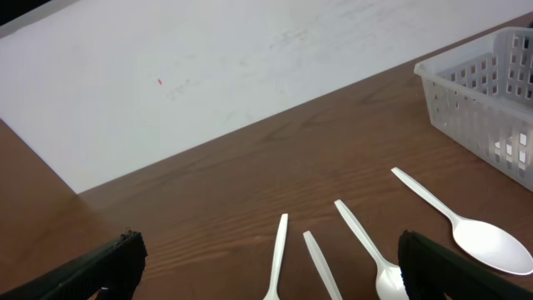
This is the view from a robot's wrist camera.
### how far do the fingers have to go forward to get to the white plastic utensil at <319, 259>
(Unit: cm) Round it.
13

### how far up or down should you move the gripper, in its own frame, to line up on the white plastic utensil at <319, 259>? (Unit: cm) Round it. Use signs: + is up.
-15

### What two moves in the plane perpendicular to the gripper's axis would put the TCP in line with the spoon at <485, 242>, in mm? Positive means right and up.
[+180, -92]

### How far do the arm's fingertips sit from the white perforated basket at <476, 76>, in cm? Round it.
40

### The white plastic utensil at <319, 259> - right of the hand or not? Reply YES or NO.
YES

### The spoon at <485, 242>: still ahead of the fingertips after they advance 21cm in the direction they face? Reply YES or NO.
NO

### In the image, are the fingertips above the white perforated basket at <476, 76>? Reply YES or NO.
NO

